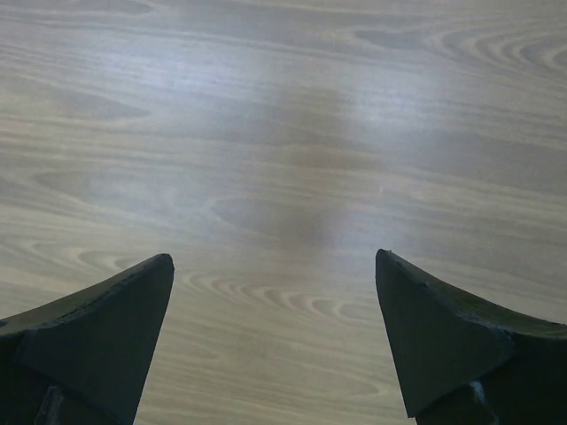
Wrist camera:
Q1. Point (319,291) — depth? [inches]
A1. 11.6 inches

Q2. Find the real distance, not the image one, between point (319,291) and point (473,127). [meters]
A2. 0.171 meters

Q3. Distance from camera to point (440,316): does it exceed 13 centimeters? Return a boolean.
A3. False

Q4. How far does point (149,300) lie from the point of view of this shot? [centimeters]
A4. 12.3 centimeters

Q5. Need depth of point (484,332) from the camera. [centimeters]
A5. 6.8 centimeters

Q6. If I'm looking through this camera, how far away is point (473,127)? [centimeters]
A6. 24.3 centimeters

